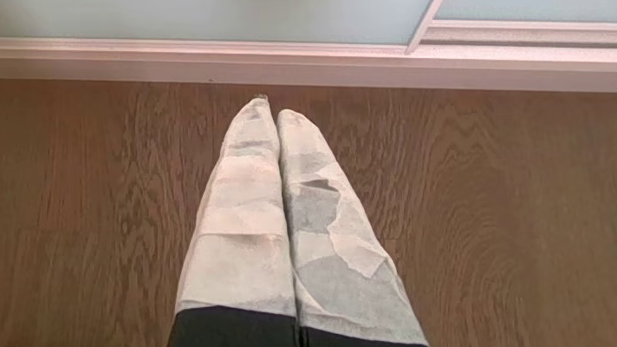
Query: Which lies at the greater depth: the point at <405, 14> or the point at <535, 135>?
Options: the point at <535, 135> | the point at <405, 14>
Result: the point at <535, 135>
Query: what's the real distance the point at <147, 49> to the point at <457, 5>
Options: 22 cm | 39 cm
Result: 39 cm
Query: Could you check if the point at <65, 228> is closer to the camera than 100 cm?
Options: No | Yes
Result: Yes
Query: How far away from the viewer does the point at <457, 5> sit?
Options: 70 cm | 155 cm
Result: 70 cm
